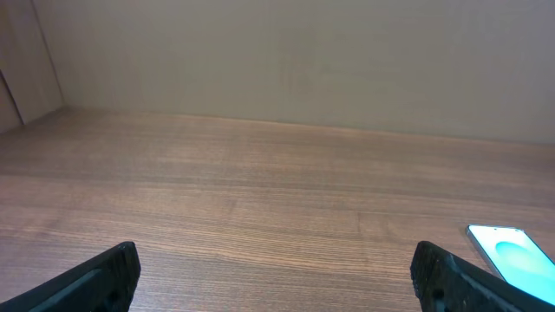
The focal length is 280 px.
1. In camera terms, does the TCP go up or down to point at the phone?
down
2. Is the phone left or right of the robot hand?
right
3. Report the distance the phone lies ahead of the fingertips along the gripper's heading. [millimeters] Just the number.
160
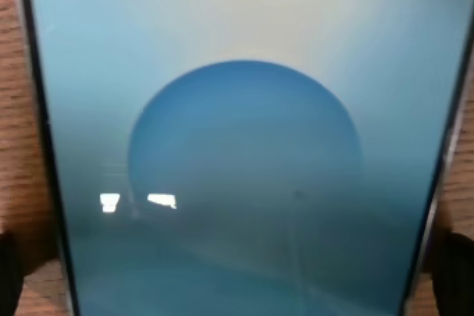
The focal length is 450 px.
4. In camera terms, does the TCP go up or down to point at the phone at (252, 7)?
up
